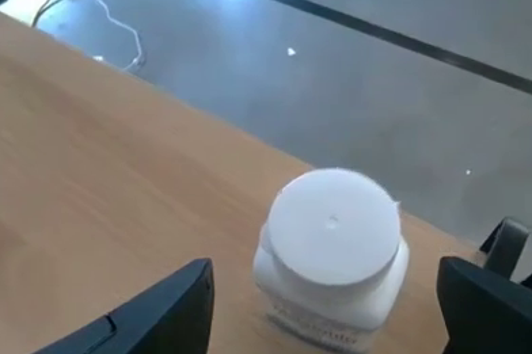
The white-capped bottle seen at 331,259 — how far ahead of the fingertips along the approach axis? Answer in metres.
0.013m

